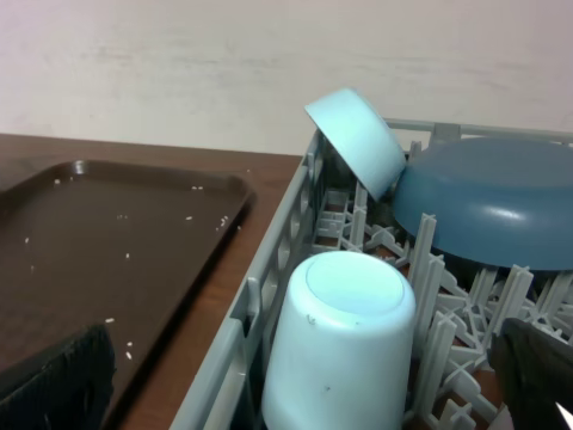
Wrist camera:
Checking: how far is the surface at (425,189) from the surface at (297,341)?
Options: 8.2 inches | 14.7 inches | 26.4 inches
8.2 inches

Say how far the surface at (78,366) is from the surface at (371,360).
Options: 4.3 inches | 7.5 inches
4.3 inches

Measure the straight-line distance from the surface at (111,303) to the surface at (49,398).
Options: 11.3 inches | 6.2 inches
11.3 inches

